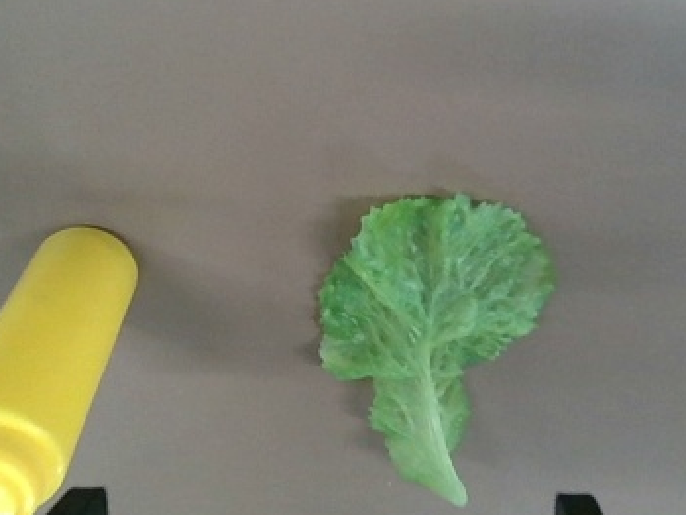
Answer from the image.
Operator: Which is closer to where the photo was taken from, the green lettuce leaf at (x=433, y=307) or the yellow squeeze bottle at (x=32, y=378)?
Robot: The yellow squeeze bottle.
Operator: depth of the surface at (x=227, y=191)
Robot: Roughly 36.2 cm.
Operator: distance camera the surface at (x=187, y=213)
Robot: Roughly 36.7 cm.
Operator: Could you work out the distance between the green lettuce leaf at (x=433, y=307) and the surface at (x=537, y=352)?
Robot: Roughly 8.2 cm.
Operator: Where along the depth axis is the surface at (x=537, y=352), counting from the camera?
Robot: Roughly 41.8 cm.
Operator: Give me the difference in range between the surface at (x=541, y=211) and the surface at (x=120, y=16), the first being farther.
Robot: Roughly 5.4 cm.
Operator: Compute the depth of the surface at (x=531, y=101) in camera coordinates.
Robot: Roughly 34.8 cm.
Operator: depth from camera for the surface at (x=494, y=384)
Robot: Roughly 42.7 cm.
